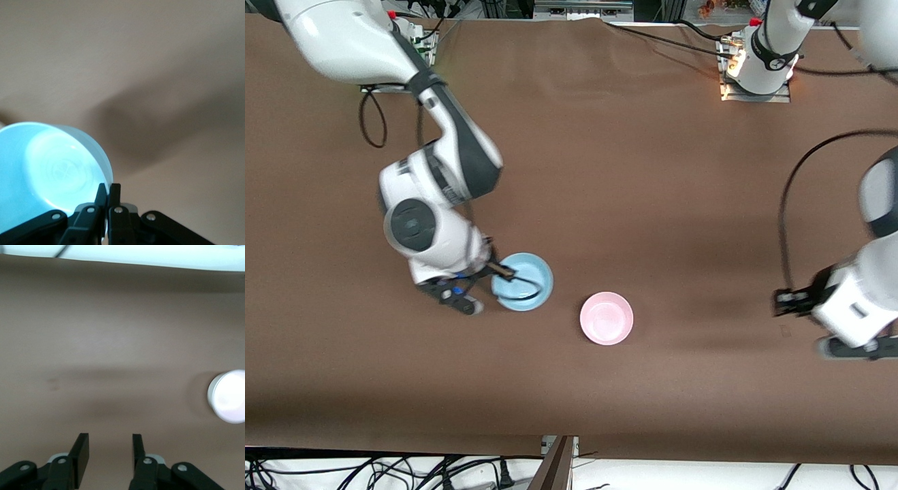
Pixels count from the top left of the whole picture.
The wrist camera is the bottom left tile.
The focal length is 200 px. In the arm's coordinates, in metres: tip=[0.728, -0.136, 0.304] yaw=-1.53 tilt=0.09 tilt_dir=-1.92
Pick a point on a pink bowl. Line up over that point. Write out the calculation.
Pink bowl: at (235, 396)
Where the gripper would land: (107, 380)
Gap right in the picture ~ 0.319 m
Gap up in the picture ~ -0.051 m
Picture right, in the arm's axes = (cos(yaw), sin(yaw)) = (cos(-1.53), sin(-1.53)) = (0.041, -0.999)
Picture up, in the arm's axes = (-sin(yaw), cos(yaw)) = (0.999, 0.041)
Move = gap right * picture right + gap up * picture up = 0.319 * (0.041, -0.999) + (-0.051) * (0.999, 0.041) = (-0.038, -0.321) m
Goal = tip + move = (0.728, -0.136) + (-0.038, -0.321) = (0.690, -0.457) m
Distance to move = sqrt((-0.038)**2 + (-0.321)**2) = 0.323 m
Lined up to begin with (within 0.02 m)? 0.323 >= 0.02, so no
